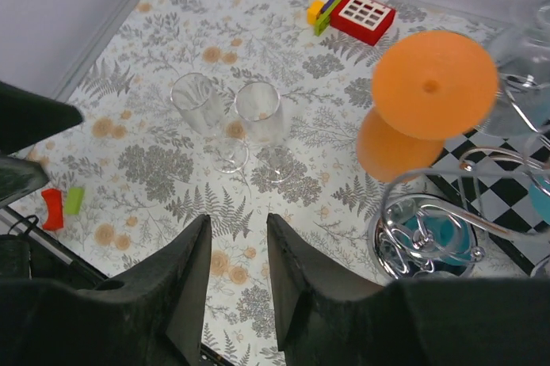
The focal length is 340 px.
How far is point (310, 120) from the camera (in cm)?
60.2
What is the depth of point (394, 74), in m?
0.23
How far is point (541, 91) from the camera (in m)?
0.25
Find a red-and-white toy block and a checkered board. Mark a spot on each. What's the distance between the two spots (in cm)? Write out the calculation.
Red-and-white toy block: at (361, 17), depth ≈ 61.1 cm
Checkered board: at (509, 209), depth ≈ 47.2 cm
Difference in the image plane ≈ 36.9 cm
Depth difference = 61.1 − 47.2 = 13.9 cm
Straight-line distance = √(difference in the image plane² + depth difference²) = √(36.9² + 13.9²) = 39.4 cm
